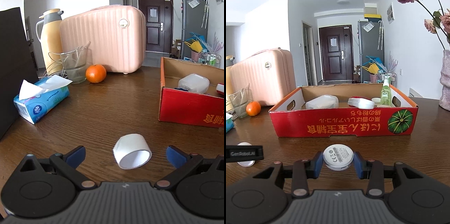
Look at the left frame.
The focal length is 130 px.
Q: How far away from the viewer does the pink suitcase at (104, 39) sit?
A: 34.9 centimeters
Q: Test: the white tape roll at (132, 151) width greater than 8.3 centimeters? Reply YES or NO.
A: NO
Q: How far from the white tape roll at (132, 151) is the yellow thermos at (49, 39)?
A: 54.2 centimeters
Q: please estimate depth for the blue tissue pack at (40, 101)
A: 24.3 centimeters
